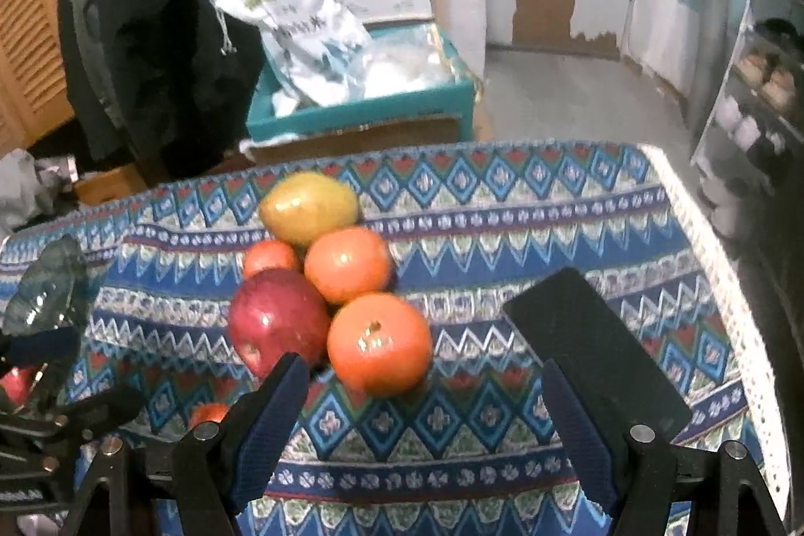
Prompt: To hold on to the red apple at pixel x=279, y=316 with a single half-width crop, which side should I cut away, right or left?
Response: right

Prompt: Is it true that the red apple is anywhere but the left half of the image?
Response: no

